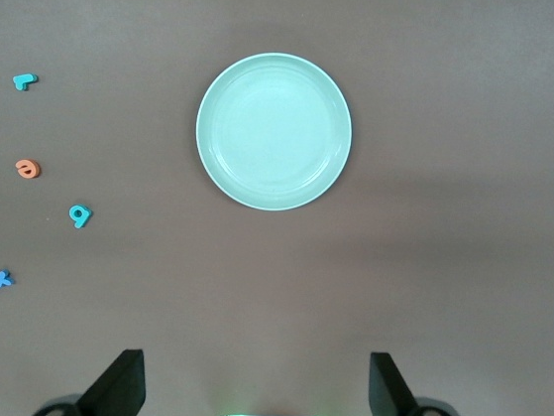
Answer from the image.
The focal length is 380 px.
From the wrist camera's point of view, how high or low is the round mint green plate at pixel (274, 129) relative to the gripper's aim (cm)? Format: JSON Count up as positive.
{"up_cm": 13.9}

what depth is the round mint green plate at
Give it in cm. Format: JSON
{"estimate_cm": 50.7}

